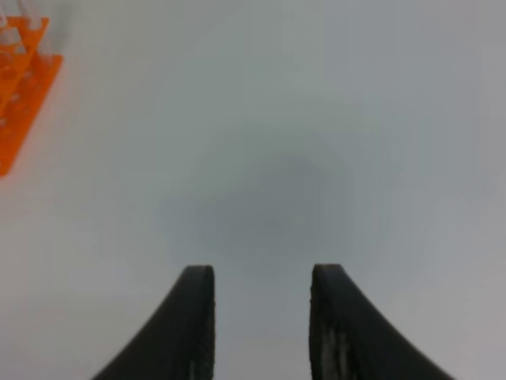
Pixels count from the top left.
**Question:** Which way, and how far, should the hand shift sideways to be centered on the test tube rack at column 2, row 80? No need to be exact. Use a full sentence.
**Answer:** The lateral move that lines the hand up with the test tube rack is 198 millimeters left.

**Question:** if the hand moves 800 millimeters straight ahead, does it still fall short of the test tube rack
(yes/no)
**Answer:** No.

